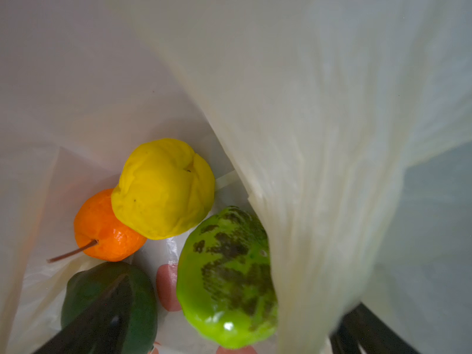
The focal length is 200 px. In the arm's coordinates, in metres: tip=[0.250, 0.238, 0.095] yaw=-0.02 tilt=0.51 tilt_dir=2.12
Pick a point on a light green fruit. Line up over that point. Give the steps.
Light green fruit: at (225, 276)
Going straight down, the gripper lands at: (226, 284)
Offset right in the picture ~ 0.000 m
Offset up in the picture ~ 0.006 m
Picture right, in the arm's axes = (cos(yaw), sin(yaw)) = (cos(-0.02), sin(-0.02)) = (1.000, -0.020)
Picture up, in the arm's axes = (-sin(yaw), cos(yaw)) = (0.020, 1.000)
Move = offset right * picture right + offset up * picture up = 0.000 * (1.000, -0.020) + 0.006 * (0.020, 1.000) = (0.000, 0.006) m
New position = tip + move = (0.250, 0.238) + (0.000, 0.006) = (0.250, 0.244) m
Length of the move = sqrt(0.000**2 + 0.006**2) = 0.006 m
Lined up before moving (within 0.02 m)? 0.006 < 0.02, so yes
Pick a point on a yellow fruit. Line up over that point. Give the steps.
Yellow fruit: at (163, 186)
Going straight down, the gripper lands at: (226, 284)
Offset right in the picture ~ -0.048 m
Offset up in the picture ~ 0.040 m
Picture right, in the arm's axes = (cos(yaw), sin(yaw)) = (cos(-0.02), sin(-0.02)) = (1.000, -0.020)
Picture up, in the arm's axes = (-sin(yaw), cos(yaw)) = (0.020, 1.000)
Move = offset right * picture right + offset up * picture up = -0.048 * (1.000, -0.020) + 0.040 * (0.020, 1.000) = (-0.047, 0.041) m
New position = tip + move = (0.250, 0.238) + (-0.047, 0.041) = (0.203, 0.279) m
Length of the move = sqrt((-0.047)**2 + 0.041**2) = 0.062 m
Lined up before moving (within 0.02 m)? 0.062 >= 0.02, so no
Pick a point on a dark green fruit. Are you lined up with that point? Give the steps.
Dark green fruit: at (86, 291)
Going straight down, the gripper lands at: (226, 284)
Offset right in the picture ~ -0.130 m
Offset up in the picture ~ -0.044 m
Picture right, in the arm's axes = (cos(yaw), sin(yaw)) = (cos(-0.02), sin(-0.02)) = (1.000, -0.020)
Picture up, in the arm's axes = (-sin(yaw), cos(yaw)) = (0.020, 1.000)
Move = offset right * picture right + offset up * picture up = -0.130 * (1.000, -0.020) + (-0.044) * (0.020, 1.000) = (-0.131, -0.041) m
New position = tip + move = (0.250, 0.238) + (-0.131, -0.041) = (0.119, 0.197) m
Length of the move = sqrt((-0.131)**2 + (-0.041)**2) = 0.137 m
Lined up (within 0.02 m)? 0.137 >= 0.02, so no
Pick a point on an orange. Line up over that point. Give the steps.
Orange: at (101, 226)
Going straight down, the gripper lands at: (226, 284)
Offset right in the picture ~ -0.120 m
Offset up in the picture ~ 0.006 m
Picture right, in the arm's axes = (cos(yaw), sin(yaw)) = (cos(-0.02), sin(-0.02)) = (1.000, -0.020)
Picture up, in the arm's axes = (-sin(yaw), cos(yaw)) = (0.020, 1.000)
Move = offset right * picture right + offset up * picture up = -0.120 * (1.000, -0.020) + 0.006 * (0.020, 1.000) = (-0.120, 0.008) m
New position = tip + move = (0.250, 0.238) + (-0.120, 0.008) = (0.130, 0.246) m
Length of the move = sqrt((-0.120)**2 + 0.008**2) = 0.120 m
Lined up before moving (within 0.02 m)? 0.120 >= 0.02, so no
